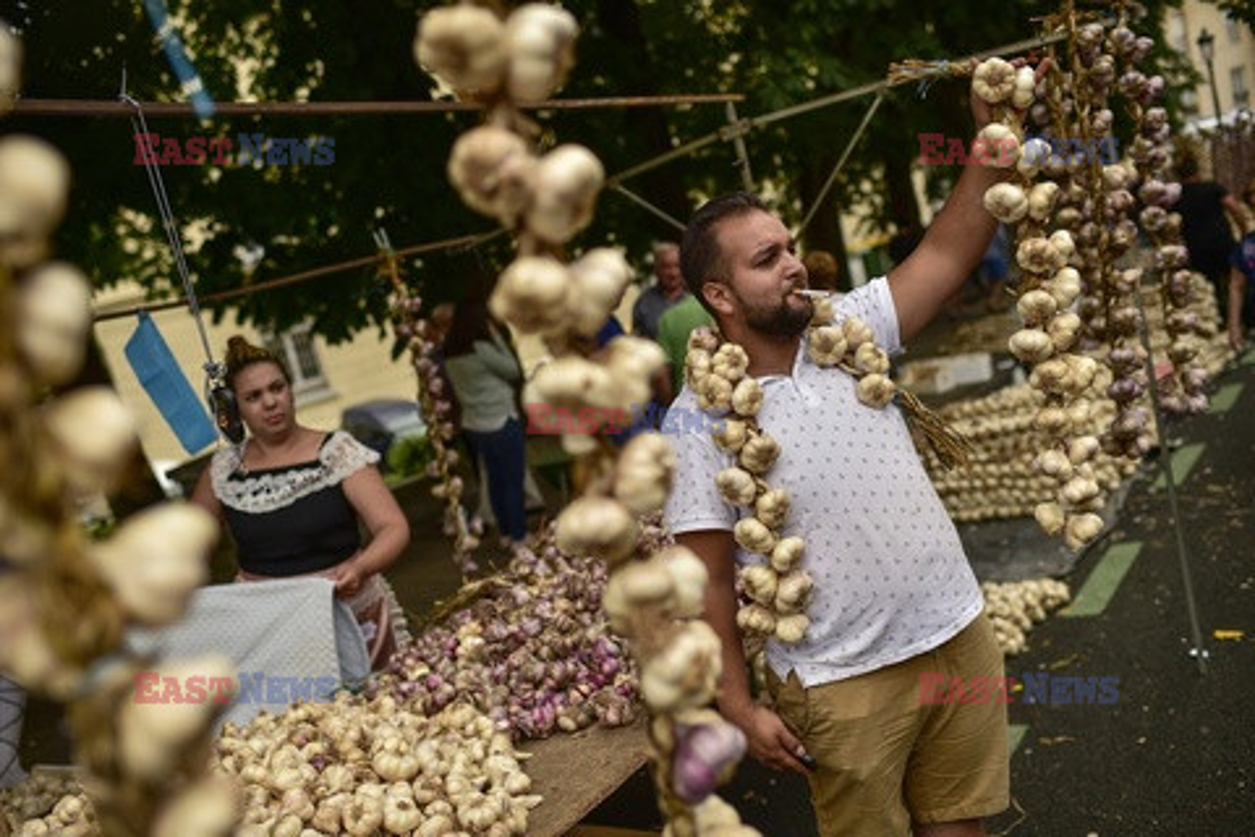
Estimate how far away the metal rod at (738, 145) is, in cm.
460.5
